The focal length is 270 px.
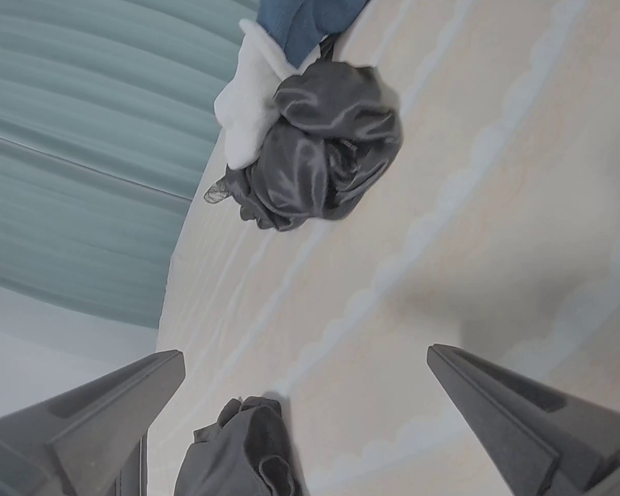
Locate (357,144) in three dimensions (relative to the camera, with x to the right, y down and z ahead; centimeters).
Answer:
(3.4, -7.1, 17.5)

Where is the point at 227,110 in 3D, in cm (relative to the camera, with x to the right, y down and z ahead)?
(-8.9, -14.7, 25.7)

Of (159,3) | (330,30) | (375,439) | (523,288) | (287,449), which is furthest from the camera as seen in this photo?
(159,3)

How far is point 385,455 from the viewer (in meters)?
0.11

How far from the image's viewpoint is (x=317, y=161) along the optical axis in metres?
0.18

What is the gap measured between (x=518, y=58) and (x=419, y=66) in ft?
0.24

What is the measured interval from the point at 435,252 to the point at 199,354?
451 mm

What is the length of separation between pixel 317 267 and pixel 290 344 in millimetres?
66

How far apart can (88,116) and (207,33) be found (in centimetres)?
82.7

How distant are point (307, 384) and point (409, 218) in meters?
0.13

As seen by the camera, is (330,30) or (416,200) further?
(330,30)

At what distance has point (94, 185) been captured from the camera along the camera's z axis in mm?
1387

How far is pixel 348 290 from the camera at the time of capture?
17.0cm

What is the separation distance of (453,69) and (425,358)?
0.524 ft

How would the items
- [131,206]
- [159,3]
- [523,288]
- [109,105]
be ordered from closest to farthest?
[523,288]
[159,3]
[109,105]
[131,206]

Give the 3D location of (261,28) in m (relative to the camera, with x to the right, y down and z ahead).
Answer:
(-0.047, -0.218, 0.210)

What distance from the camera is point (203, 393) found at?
0.38 m

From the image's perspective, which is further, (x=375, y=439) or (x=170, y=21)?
(x=170, y=21)

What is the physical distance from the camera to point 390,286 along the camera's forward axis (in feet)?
0.47

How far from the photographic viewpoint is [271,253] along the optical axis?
0.28 metres

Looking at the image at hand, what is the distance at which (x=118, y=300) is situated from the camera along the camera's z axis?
6.850ft

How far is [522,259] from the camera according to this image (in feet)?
0.29

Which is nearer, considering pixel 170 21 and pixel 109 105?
pixel 170 21
